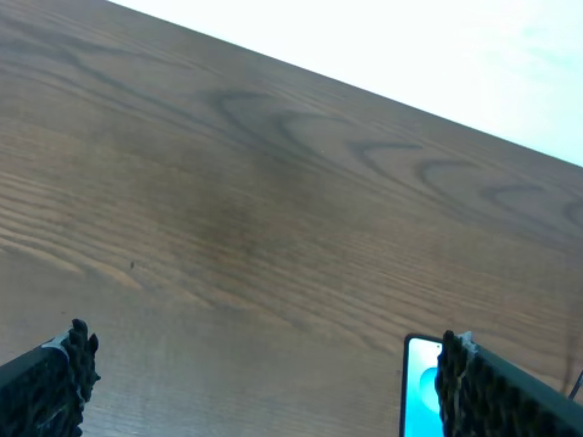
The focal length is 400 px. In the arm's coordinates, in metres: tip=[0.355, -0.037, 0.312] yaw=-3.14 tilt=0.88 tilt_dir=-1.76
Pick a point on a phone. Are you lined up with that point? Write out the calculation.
Phone: pixel (421, 364)
Spot straight below the gripper: (188, 380)
Offset right in the picture ~ 0.250 m
Offset up in the picture ~ 0.020 m
Picture right, in the arm's axes = (cos(yaw), sin(yaw)) = (cos(-3.14), sin(-3.14)) = (-1.000, -0.002)
Picture up, in the arm's axes = (-sin(yaw), cos(yaw)) = (0.002, -1.000)
Move = offset right * picture right + offset up * picture up = 0.250 * (-1.000, -0.002) + 0.020 * (0.002, -1.000) = (-0.250, -0.021) m
Goal = tip + move = (0.355, -0.037) + (-0.250, -0.021) = (0.105, -0.058) m
Distance to move = sqrt((-0.250)**2 + (-0.021)**2) = 0.251 m
Lined up (within 0.02 m)? 0.251 >= 0.02, so no
